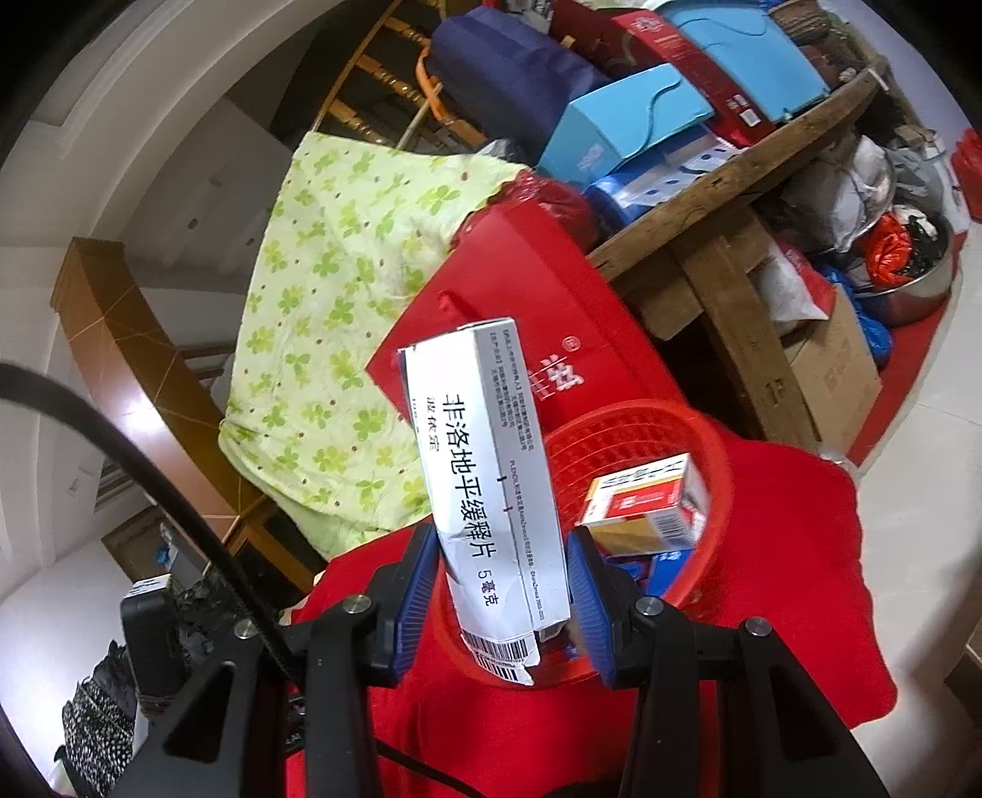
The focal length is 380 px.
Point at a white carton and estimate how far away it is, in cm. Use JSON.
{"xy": [468, 391], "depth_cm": 9.6}
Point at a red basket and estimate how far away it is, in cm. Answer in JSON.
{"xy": [622, 436], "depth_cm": 32.0}
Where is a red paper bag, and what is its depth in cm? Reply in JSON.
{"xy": [588, 356], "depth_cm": 32.3}
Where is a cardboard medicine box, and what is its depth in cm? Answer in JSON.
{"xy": [649, 508], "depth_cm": 21.7}
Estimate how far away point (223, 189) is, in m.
1.816
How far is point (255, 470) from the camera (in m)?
1.200
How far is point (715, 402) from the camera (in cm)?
56.5
